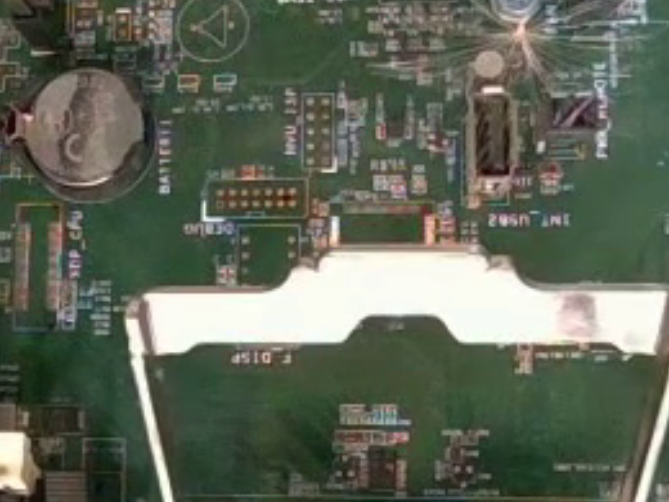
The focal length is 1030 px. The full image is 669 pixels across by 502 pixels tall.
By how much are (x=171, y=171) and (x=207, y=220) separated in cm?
1.0

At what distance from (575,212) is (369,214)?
33 millimetres

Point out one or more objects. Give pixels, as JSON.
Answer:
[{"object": "cpu cover", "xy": [405, 299]}]

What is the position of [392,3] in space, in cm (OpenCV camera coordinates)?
(0.9, -4.1, 17.5)

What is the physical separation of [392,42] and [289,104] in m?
0.020

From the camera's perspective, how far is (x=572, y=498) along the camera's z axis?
0.158 metres

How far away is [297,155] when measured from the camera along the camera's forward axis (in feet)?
0.560

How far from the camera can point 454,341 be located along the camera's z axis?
0.537 ft

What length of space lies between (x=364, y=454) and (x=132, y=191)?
58 mm

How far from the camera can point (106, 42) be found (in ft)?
0.578

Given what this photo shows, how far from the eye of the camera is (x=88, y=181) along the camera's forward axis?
6.59 inches

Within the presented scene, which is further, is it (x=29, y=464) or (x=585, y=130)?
(x=585, y=130)

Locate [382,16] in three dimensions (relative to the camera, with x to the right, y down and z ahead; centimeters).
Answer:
(0.8, -3.8, 17.5)

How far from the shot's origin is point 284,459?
16.1 cm

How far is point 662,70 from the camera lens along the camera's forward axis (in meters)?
0.171

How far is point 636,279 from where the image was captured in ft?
0.541
